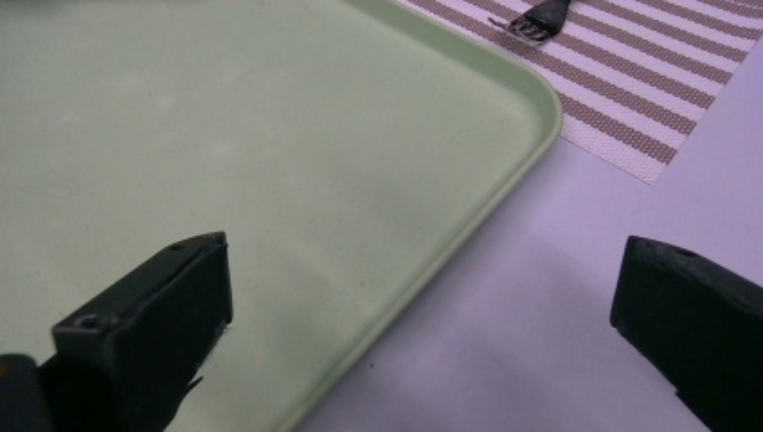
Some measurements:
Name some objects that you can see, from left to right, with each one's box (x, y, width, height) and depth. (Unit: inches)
green tray: [0, 0, 561, 432]; 6.6 in
striped placemat: [399, 0, 364, 184]; 7.6 in

